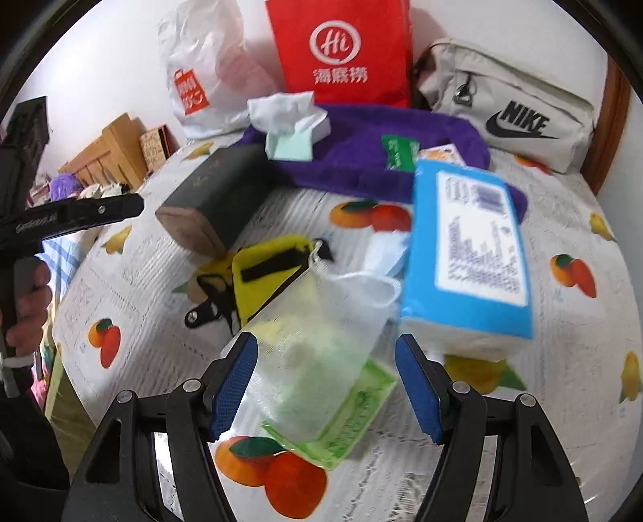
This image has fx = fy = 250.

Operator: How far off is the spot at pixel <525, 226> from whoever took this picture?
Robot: From where the picture was taken, the spot at pixel <525, 226> is about 212 millimetres away.
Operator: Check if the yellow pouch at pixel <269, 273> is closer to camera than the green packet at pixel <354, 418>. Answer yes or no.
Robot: No
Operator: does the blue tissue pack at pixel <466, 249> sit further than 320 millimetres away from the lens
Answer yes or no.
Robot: No
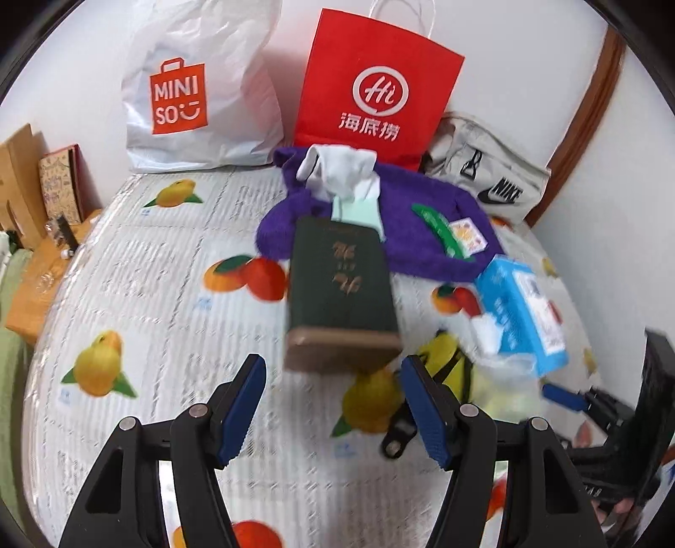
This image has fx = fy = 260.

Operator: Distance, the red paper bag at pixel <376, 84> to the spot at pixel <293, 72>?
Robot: Measured in 3D, the distance from the red paper bag at pixel <376, 84> to the spot at pixel <293, 72> is 169 millimetres.
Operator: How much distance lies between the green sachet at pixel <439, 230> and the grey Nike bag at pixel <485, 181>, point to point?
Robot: As the crow flies, the green sachet at pixel <439, 230> to the grey Nike bag at pixel <485, 181> is 194 millimetres.
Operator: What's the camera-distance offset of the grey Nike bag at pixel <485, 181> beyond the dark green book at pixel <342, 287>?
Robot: The front-to-back separation from the dark green book at pixel <342, 287> back to the grey Nike bag at pixel <485, 181> is 225 millimetres.
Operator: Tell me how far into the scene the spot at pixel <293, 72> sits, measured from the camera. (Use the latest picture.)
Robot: The image puts the spot at pixel <293, 72> at a depth of 335 millimetres.
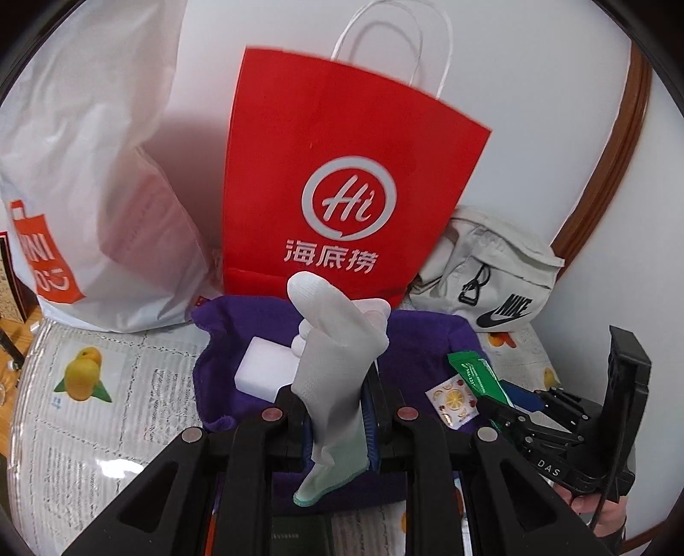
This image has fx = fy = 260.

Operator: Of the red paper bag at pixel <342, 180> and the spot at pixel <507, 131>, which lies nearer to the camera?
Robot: The nearer to the camera, of the red paper bag at pixel <342, 180> and the spot at pixel <507, 131>, is the red paper bag at pixel <342, 180>.
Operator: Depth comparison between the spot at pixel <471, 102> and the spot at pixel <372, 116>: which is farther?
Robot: Of the spot at pixel <471, 102> and the spot at pixel <372, 116>, the camera is farther from the spot at pixel <471, 102>.
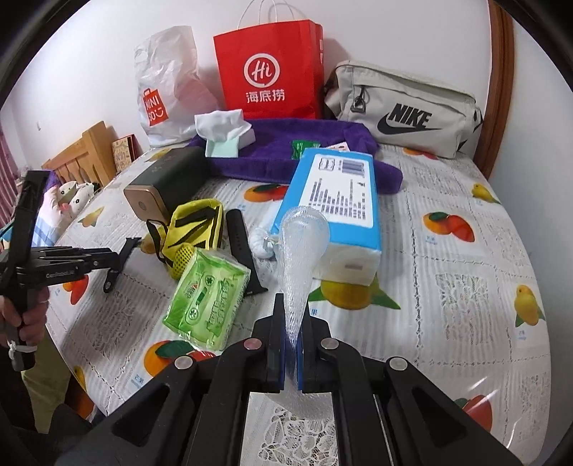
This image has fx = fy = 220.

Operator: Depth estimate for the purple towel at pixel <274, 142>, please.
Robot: The z-distance from the camera to the purple towel at pixel <274, 142> is 427 millimetres.
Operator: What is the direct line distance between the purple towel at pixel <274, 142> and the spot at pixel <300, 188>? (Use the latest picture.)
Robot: Measured in 3D, the distance from the purple towel at pixel <274, 142> to the spot at pixel <300, 188> is 267 millimetres.
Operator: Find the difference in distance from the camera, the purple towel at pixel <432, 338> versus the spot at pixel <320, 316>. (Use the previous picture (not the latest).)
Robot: The purple towel at pixel <432, 338> is farther from the camera than the spot at pixel <320, 316> by 235 millimetres.
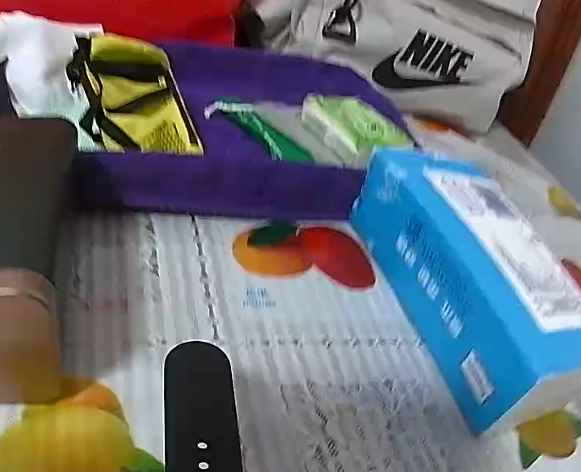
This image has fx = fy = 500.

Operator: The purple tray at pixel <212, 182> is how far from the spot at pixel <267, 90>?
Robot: The spot at pixel <267, 90> and the purple tray at pixel <212, 182> sit about 198 millimetres from each other.
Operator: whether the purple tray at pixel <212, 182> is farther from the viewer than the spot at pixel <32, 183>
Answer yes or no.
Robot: Yes
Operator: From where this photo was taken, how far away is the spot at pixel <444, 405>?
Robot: Seen from the camera, the spot at pixel <444, 405> lies at a depth of 222 millimetres.
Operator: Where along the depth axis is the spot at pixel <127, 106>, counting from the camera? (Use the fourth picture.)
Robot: The spot at pixel <127, 106> appears at a camera distance of 619 millimetres.
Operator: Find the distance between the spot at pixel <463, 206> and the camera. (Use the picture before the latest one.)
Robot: The spot at pixel <463, 206> is at a depth of 262 millimetres.
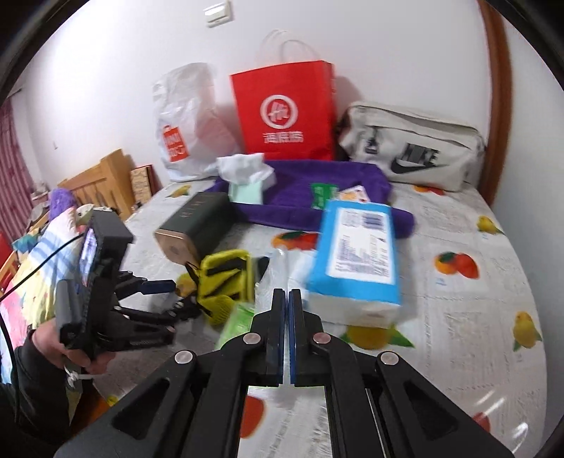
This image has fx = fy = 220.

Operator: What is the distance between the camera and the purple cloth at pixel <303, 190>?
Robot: The estimated depth of the purple cloth at pixel <303, 190> from the camera is 433 millimetres.
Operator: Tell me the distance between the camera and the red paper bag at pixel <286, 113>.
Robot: Looking through the camera, the red paper bag at pixel <286, 113> is about 433 millimetres away.
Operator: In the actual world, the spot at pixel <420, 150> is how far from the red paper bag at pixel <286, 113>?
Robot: The estimated distance from the red paper bag at pixel <286, 113> to the spot at pixel <420, 150> is 310 millimetres.
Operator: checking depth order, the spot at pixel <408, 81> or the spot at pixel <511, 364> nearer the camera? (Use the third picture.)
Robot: Weighing the spot at pixel <408, 81> against the spot at pixel <511, 364> for camera distance, the nearer is the spot at pixel <408, 81>.
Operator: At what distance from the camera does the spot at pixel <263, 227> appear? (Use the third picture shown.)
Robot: The spot at pixel <263, 227> sits 233 millimetres from the camera.
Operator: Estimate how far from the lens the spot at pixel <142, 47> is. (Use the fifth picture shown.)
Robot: The spot at pixel <142, 47> sits 300 millimetres from the camera.
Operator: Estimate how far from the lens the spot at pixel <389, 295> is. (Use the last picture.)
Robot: The spot at pixel <389, 295> appears at a camera distance of 174 millimetres.
